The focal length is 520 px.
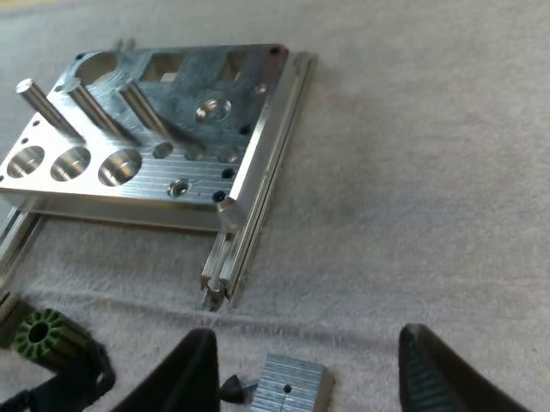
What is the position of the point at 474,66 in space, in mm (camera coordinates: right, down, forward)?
(173, -132, 471)

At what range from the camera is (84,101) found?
0.453 meters

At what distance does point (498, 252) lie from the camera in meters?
0.368

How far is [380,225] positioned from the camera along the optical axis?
1.326 ft

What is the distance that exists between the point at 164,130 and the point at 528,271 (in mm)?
303

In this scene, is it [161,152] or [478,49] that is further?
[478,49]

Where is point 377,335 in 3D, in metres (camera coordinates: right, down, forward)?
(0.066, 0.083, 0.358)

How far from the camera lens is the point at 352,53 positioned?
0.522m

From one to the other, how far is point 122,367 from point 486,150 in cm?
32.7

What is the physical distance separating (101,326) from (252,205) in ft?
0.504

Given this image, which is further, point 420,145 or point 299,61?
point 299,61

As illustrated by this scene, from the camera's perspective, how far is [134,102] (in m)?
0.433

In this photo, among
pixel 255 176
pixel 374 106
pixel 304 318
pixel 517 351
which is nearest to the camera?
pixel 517 351

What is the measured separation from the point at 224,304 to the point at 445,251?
168mm

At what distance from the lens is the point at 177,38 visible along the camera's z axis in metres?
0.614

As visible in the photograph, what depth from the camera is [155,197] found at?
409 millimetres

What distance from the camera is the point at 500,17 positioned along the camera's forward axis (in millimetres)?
498

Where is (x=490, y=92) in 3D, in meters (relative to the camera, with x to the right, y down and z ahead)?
(0.178, -0.104, 0.450)

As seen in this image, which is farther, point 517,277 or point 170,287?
point 170,287

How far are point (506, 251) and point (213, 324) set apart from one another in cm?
21.7

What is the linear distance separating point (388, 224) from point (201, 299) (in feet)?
0.513

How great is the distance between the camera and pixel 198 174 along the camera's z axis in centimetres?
40.7

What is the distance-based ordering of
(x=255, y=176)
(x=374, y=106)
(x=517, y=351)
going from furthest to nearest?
(x=374, y=106) → (x=255, y=176) → (x=517, y=351)
